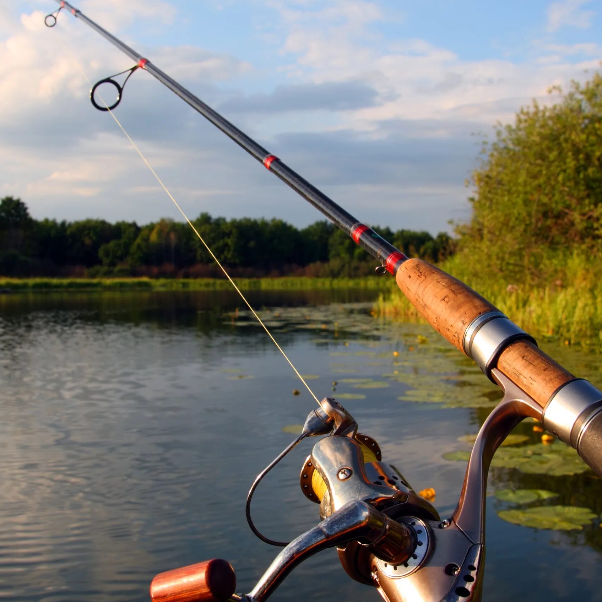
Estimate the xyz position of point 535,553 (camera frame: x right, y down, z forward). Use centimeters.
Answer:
(90, 97, 275)

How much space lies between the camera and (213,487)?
3.68 meters

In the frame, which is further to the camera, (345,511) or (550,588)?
(550,588)

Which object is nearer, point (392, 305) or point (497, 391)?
point (497, 391)

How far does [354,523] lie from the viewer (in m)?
1.00

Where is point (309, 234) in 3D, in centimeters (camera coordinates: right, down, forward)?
(65, -525, 5752)

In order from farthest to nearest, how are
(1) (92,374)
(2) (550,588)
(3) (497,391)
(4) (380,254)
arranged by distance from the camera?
1. (1) (92,374)
2. (3) (497,391)
3. (2) (550,588)
4. (4) (380,254)

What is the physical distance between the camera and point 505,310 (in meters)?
10.7

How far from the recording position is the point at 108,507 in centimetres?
344

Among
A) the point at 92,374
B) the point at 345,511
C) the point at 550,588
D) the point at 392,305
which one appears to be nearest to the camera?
the point at 345,511

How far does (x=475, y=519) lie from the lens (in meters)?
1.09

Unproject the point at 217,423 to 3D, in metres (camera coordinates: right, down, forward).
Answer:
(-0.60, 0.88, 5.19)

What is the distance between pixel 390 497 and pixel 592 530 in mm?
2163

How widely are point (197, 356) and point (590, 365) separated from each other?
456cm

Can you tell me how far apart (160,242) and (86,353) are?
38.7 metres

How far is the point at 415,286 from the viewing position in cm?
150

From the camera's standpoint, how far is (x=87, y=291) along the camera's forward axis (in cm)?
3386

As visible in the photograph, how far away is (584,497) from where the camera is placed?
335 centimetres

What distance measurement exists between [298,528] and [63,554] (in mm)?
972

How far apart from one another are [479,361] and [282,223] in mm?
56597

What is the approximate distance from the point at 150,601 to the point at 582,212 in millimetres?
10179

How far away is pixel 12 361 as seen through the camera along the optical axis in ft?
28.0

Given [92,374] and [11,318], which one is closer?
[92,374]
